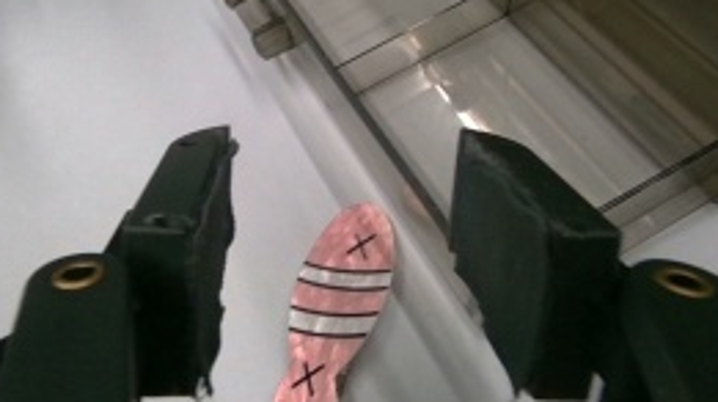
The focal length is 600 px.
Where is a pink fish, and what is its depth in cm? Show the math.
Position in the image: (345, 273)
Edges: (296, 294), (369, 327)
Size in the image = √((369 − 296)² + (327 − 294)²) = 80 px
Real size ≈ 2.0 cm
Distance from the camera = focal length × real size / size in the image = 600 × 2.0 / 80 = 15.0 cm
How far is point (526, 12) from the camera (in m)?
0.19
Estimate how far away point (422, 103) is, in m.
0.18
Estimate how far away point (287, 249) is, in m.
0.16
